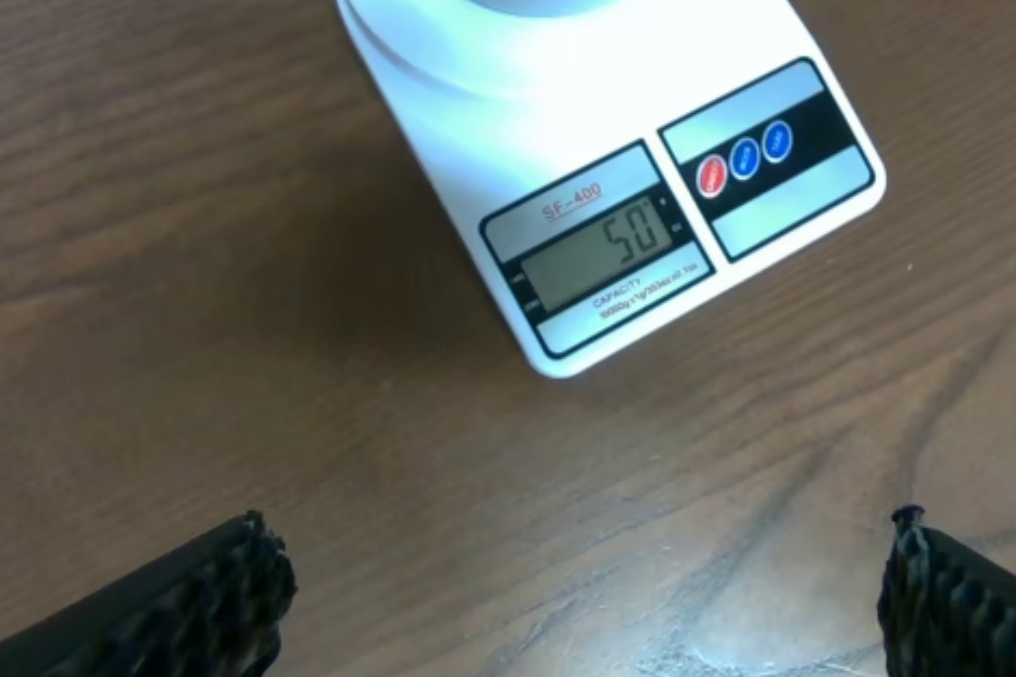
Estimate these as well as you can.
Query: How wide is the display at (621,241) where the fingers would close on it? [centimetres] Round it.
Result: 2
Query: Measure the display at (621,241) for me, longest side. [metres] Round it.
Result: 0.05
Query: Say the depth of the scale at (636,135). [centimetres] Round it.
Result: 25
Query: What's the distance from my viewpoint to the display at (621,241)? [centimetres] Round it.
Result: 25
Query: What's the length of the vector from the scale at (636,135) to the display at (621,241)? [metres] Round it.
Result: 0.04
